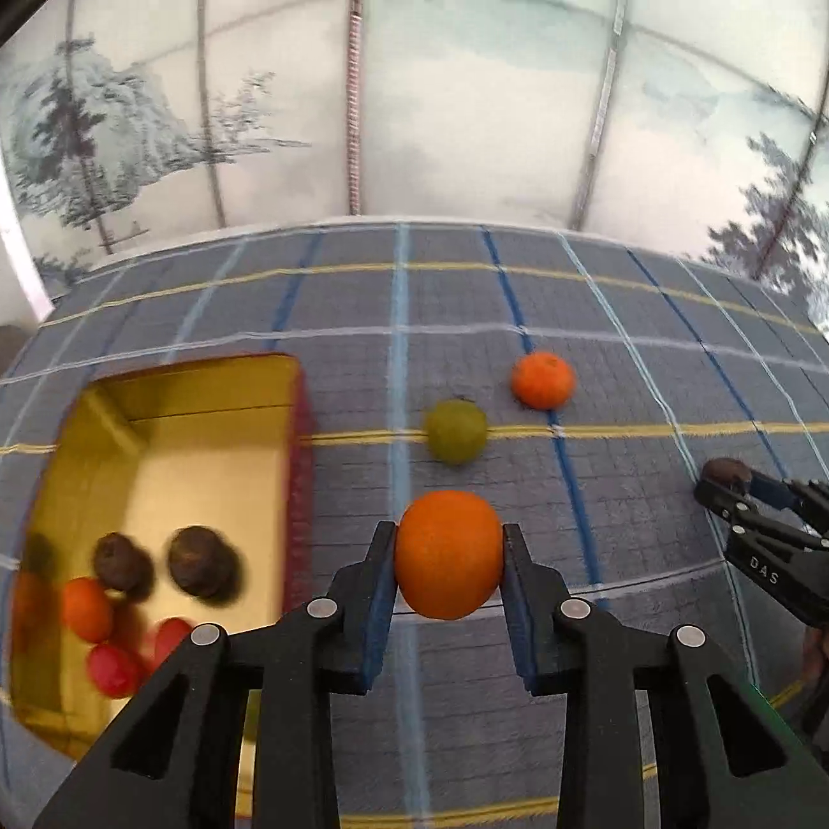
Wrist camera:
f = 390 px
Q: What would you say the width of the large orange seen at 449,559 is?
[A] 5.8 centimeters
[B] 3.0 centimeters
[C] 1.5 centimeters
[D] 0.8 centimeters
A: [B] 3.0 centimeters
Q: need width of the green fruit seen at 456,424
[A] 5.0 centimeters
[B] 7.2 centimeters
[C] 10.4 centimeters
[D] 3.4 centimeters
A: [D] 3.4 centimeters
Q: Which of the green fruit seen at 456,424 or the large orange seen at 449,559 is the shorter distance from the camera?
[A] the large orange
[B] the green fruit
A: [A] the large orange
